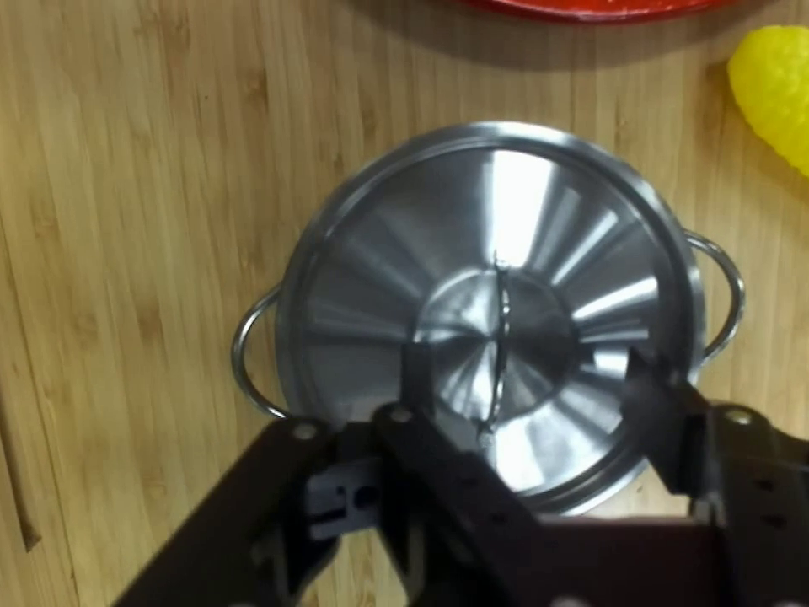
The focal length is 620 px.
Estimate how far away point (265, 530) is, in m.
0.091
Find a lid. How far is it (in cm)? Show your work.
Location: (495, 249)
Opposite edges: (311, 224), (627, 352)
Span in pixels = sqrt((627 - 311)^2 + (352 - 224)^2) = 341 px
Actual span ≈ 9.1 cm
Distance from the camera = focal length * actual span / span in pixels = 620 * 9.1 / 341 = 16.5 cm
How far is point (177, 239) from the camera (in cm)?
22.2
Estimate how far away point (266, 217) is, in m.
0.221
